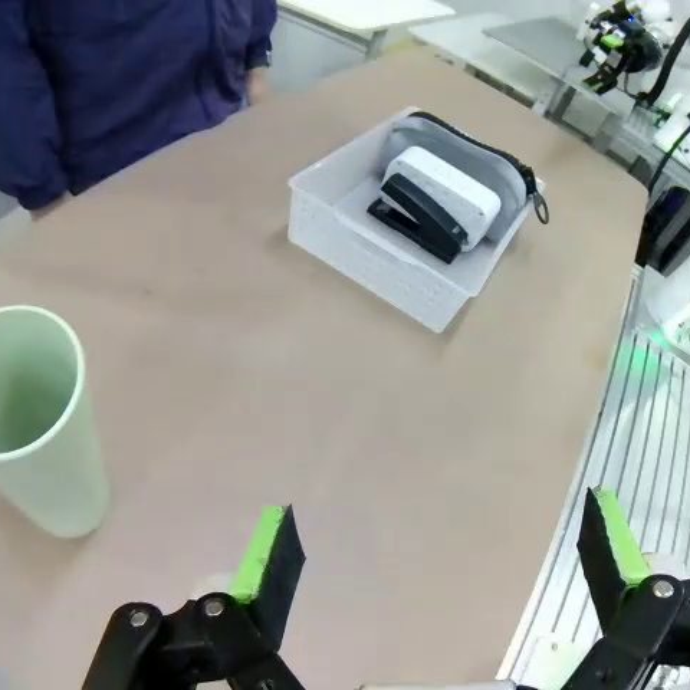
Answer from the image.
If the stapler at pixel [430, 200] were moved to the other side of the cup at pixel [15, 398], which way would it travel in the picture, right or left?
left
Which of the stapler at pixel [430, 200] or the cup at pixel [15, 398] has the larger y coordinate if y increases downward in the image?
the cup
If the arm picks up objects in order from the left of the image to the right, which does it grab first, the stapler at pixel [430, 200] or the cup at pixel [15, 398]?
the cup
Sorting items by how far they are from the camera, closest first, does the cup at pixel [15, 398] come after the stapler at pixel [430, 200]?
no
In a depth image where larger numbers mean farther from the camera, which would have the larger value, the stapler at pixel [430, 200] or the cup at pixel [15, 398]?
the stapler
